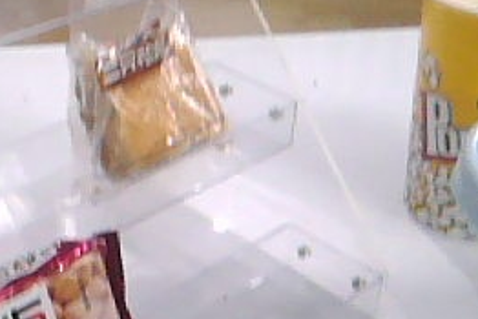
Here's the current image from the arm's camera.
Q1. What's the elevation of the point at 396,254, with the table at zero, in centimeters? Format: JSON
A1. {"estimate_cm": 0.0}

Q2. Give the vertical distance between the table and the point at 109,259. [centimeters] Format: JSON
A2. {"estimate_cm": 11.7}

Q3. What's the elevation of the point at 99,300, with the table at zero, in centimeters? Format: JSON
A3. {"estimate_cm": 10.3}

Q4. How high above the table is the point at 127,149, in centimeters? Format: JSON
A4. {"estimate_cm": 13.4}

